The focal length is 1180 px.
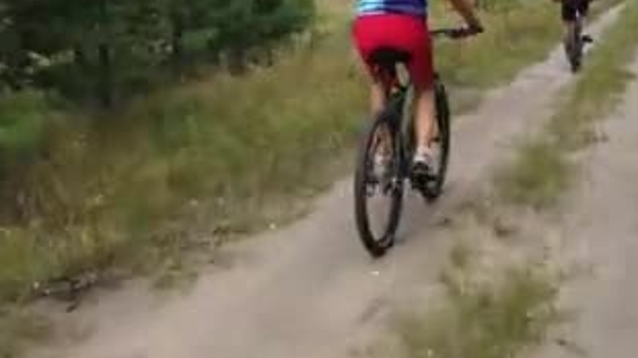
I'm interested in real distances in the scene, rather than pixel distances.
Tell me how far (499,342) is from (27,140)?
11.9ft

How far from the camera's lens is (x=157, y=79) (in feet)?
40.9

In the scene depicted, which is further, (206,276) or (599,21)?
(599,21)

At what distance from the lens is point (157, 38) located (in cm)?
1434

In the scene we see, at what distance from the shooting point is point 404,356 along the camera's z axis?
4.86m

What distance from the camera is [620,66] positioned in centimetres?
1823

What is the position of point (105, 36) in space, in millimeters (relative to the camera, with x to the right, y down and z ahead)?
(-1833, -1232, 10160)

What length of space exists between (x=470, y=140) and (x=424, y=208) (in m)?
2.82

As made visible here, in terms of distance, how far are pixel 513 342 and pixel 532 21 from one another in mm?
23686

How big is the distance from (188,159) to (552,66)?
33.9 ft

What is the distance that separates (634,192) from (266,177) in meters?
2.59

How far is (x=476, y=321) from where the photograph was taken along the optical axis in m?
5.19

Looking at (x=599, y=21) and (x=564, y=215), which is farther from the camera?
(x=599, y=21)

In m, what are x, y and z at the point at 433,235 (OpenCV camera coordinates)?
(0.67, 0.33, 6.89)

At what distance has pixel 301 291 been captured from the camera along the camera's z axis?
5925mm

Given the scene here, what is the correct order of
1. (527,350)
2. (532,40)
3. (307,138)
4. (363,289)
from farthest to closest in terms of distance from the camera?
1. (532,40)
2. (307,138)
3. (363,289)
4. (527,350)

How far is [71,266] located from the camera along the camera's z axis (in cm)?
630

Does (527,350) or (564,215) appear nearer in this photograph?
(527,350)

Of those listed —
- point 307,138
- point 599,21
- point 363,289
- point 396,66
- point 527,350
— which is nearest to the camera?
point 527,350

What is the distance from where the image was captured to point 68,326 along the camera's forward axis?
548cm

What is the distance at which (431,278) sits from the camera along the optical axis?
19.8ft

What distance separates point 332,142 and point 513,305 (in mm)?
4828

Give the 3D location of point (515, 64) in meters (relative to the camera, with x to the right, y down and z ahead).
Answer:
(2.96, -1.72, 17.64)
